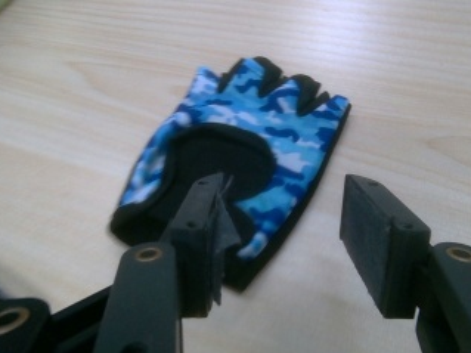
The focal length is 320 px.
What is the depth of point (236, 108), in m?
0.169
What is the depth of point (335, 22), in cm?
20.7
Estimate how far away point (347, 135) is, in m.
0.166
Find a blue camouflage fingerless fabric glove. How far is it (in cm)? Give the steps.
Location: (251, 129)
Edges: (156, 132), (308, 201)
Span in pixels = √((308 − 156)² + (201 − 132)²) = 167 px
Physical span ≈ 8.0 cm
Distance from the camera = focal length × physical span / span in pixels = 320 × 8.0 / 167 = 15.3 cm
